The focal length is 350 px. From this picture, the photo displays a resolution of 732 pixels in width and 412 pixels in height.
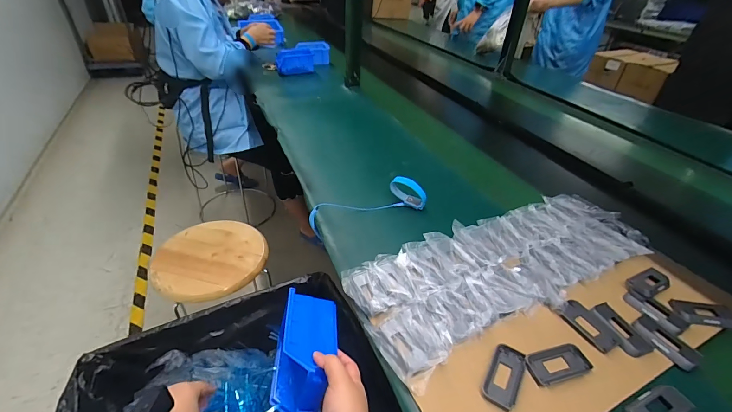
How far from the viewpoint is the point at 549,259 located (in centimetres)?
56.6

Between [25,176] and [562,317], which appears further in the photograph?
[25,176]

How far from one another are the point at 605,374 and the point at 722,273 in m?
0.425

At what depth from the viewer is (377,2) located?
91.64 inches

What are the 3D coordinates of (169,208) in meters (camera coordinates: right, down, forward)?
(-0.981, 0.013, 1.729)

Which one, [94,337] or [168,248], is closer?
[168,248]

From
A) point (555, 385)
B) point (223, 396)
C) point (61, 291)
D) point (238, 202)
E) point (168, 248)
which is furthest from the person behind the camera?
point (238, 202)

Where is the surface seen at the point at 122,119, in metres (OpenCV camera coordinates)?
(-1.667, -0.593, 2.372)

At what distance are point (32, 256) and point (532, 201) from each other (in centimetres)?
183.4

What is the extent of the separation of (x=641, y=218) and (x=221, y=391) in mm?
939

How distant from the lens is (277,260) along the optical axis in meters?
1.728

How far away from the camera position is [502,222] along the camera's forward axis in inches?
24.98

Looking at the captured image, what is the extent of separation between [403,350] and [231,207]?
1.520 meters

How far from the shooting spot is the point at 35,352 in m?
1.122

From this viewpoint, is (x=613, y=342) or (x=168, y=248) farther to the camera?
(x=168, y=248)

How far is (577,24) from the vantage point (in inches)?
73.36

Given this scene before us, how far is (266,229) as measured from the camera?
6.093 ft

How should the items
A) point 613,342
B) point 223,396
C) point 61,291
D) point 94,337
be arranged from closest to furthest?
point 613,342, point 223,396, point 94,337, point 61,291

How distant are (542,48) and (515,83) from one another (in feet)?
2.631

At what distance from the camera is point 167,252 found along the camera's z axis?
0.940m

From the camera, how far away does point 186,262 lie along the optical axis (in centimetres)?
92.7

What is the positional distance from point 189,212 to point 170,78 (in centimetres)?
67.2

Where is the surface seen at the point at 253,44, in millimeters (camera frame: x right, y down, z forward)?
(-423, -607, 1303)
